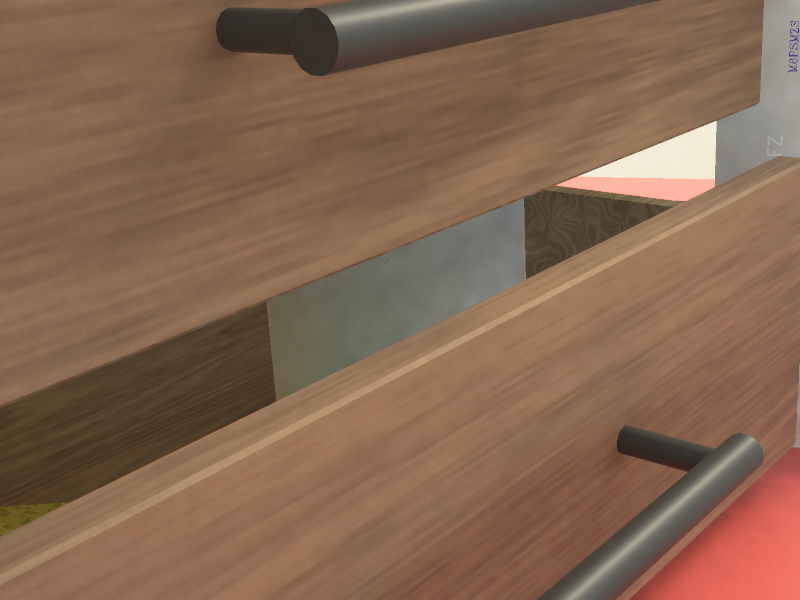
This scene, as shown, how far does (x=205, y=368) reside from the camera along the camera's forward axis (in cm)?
49.2

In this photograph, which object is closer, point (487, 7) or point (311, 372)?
point (487, 7)

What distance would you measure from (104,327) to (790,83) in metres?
0.29

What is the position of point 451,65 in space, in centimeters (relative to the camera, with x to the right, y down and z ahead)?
(1.2, -5.3, 26.8)

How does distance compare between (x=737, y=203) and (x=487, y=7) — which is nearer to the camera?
(x=487, y=7)

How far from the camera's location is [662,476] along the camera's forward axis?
0.35 m

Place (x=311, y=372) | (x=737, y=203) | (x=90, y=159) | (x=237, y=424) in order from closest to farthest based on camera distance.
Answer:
(x=90, y=159) < (x=237, y=424) < (x=737, y=203) < (x=311, y=372)

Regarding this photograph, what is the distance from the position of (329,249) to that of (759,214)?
177 millimetres

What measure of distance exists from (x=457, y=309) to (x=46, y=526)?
19.6cm

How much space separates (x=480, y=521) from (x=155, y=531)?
98mm

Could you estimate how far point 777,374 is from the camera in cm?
40.4

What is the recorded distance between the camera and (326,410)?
22.7 centimetres

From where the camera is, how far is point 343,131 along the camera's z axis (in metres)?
0.24

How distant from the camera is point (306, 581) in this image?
230mm

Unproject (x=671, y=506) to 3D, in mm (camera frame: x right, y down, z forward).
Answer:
(64, 48, 278)

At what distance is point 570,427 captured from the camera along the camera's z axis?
0.984 ft

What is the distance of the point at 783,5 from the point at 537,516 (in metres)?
0.21

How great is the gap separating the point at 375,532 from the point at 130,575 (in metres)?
0.06

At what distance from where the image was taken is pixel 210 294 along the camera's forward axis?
0.22 m

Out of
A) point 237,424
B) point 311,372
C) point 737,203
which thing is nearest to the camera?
point 237,424

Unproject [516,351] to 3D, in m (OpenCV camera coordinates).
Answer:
(0.027, 0.012, 0.274)

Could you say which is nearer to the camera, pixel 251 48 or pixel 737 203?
pixel 251 48

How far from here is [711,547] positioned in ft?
1.30
